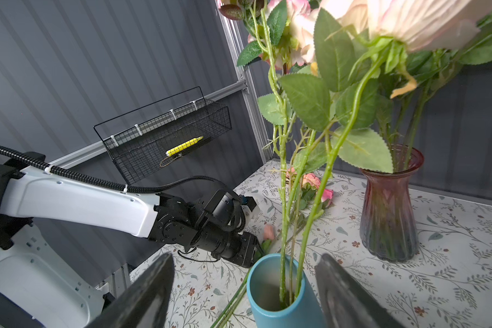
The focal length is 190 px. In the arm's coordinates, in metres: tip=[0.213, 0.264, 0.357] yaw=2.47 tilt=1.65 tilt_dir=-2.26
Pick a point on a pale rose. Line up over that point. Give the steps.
Pale rose: at (431, 23)
Where the gripper would land: below the image
Gap right in the image: about 0.133 m
Gap up in the image: about 0.059 m
Image right, in the arm's axes = (cos(yaw), sin(yaw)) = (cos(2.47), sin(2.47)) = (-0.783, 0.622)
Image up, in the arm's axes = (-sin(yaw), cos(yaw)) = (-0.622, -0.783)
Move = gap right * image right + gap up * image up = 0.133 * (-0.783, 0.622) + 0.059 * (-0.622, -0.783) = (-0.141, 0.037) m
Goal = tip + move = (0.213, 0.264) + (-0.141, 0.037) = (0.072, 0.301) m
Length of the move = sqrt((-0.141)^2 + 0.037^2) = 0.146 m
Lined up to begin with (within 0.02 m)? 0.146 >= 0.02, so no
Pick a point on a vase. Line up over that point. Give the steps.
Vase: at (302, 314)
Where the gripper would land: below the image
Gap right in the image: about 0.015 m
Gap up in the image: about 0.054 m
Image right, in the arm's axes = (cos(yaw), sin(yaw)) = (cos(2.47), sin(2.47)) = (-0.783, 0.622)
Image up, in the arm's axes = (-sin(yaw), cos(yaw)) = (-0.622, -0.783)
Move = gap right * image right + gap up * image up = 0.015 * (-0.783, 0.622) + 0.054 * (-0.622, -0.783) = (-0.045, -0.033) m
Goal = tip + move = (0.213, 0.264) + (-0.045, -0.033) = (0.168, 0.231) m
Length of the move = sqrt((-0.045)^2 + (-0.033)^2) = 0.056 m
Lined up to begin with (within 0.02 m)? 0.056 >= 0.02, so no
